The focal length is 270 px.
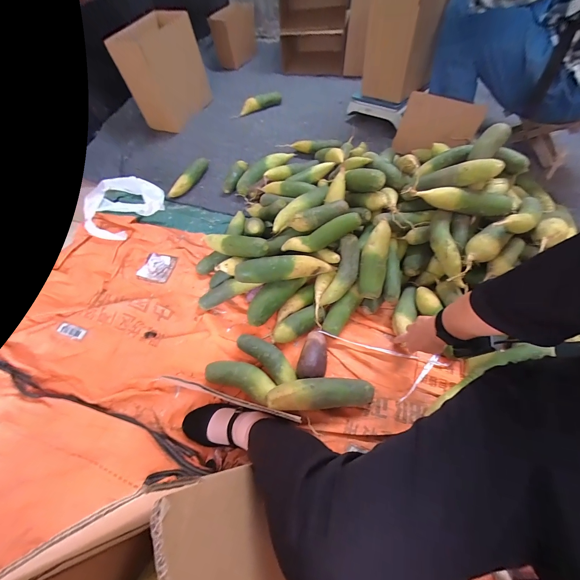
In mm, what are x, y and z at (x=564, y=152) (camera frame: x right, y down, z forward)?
(1032, -517, 1012)

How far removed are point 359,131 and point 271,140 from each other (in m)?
0.442

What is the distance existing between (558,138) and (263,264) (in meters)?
1.209

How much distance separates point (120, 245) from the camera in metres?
0.999

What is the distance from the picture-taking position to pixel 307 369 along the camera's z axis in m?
0.634

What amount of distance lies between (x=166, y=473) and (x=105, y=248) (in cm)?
80.2

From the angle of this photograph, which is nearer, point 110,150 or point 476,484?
point 476,484

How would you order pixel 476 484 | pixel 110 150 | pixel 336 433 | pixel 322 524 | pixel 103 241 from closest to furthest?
pixel 322 524, pixel 476 484, pixel 336 433, pixel 103 241, pixel 110 150

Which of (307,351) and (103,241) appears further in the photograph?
(103,241)

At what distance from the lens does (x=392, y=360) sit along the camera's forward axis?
27.08 inches

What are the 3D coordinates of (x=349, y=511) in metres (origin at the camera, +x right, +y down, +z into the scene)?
(0.057, 0.209, 0.254)

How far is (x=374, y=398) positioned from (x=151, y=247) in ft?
2.930

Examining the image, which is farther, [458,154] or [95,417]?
[458,154]

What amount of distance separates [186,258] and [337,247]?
518mm

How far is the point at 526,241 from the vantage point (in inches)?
25.88

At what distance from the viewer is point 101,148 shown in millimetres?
1427

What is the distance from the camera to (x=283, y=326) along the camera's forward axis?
28.02 inches

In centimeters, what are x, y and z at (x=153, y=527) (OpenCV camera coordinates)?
(-8.8, 15.2, 17.3)

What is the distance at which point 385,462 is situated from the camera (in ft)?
0.957

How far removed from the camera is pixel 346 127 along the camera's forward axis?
1300 millimetres

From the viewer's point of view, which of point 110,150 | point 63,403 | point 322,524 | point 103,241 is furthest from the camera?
point 110,150

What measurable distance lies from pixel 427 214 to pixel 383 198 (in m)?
0.133

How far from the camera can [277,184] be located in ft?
3.042
